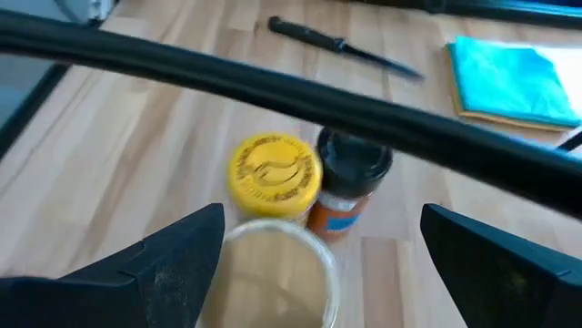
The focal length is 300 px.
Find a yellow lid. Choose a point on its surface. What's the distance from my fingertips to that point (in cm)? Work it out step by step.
Where the fingertips would meet: pixel (324, 215), depth: about 10.9 cm
Yellow lid: pixel (275, 164), depth: about 15.2 cm
Forward = object depth - fingertip depth = 15.2 - 10.9 = 4.3 cm
Right of the fingertips: about -2.1 cm
Down from the fingertips: about -1.9 cm
Total distance = sqrt(forward^2 + right^2 + down^2) = sqrt(4.3^2 + (-2.1)^2 + (-1.9)^2) = 5.1 cm
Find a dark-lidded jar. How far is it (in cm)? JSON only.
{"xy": [356, 159], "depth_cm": 16.3}
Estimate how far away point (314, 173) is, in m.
0.151
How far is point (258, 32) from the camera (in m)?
0.385
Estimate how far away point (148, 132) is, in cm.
28.9
